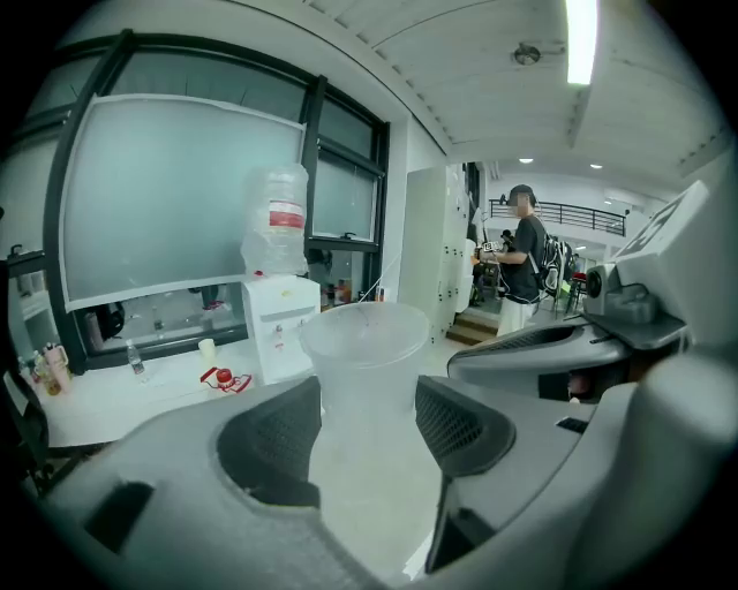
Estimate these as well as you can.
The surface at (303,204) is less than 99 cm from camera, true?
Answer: Yes
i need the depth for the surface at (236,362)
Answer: I'd say 76.5 cm.
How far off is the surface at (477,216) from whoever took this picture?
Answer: About 258.0 cm from the camera.
